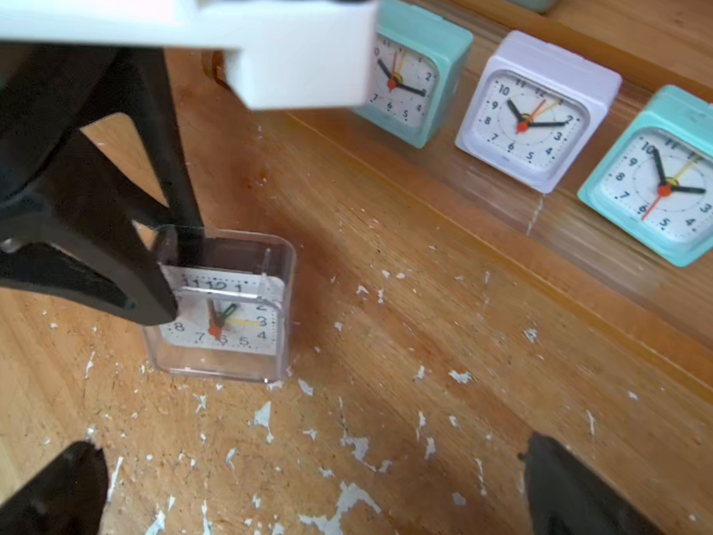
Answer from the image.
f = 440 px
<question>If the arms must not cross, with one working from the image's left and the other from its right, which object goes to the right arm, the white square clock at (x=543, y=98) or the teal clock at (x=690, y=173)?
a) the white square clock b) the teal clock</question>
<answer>b) the teal clock</answer>
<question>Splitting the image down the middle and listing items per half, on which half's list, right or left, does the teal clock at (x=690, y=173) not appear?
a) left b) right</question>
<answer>a) left</answer>
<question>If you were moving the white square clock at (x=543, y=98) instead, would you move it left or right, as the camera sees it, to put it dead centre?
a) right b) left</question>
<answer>b) left</answer>
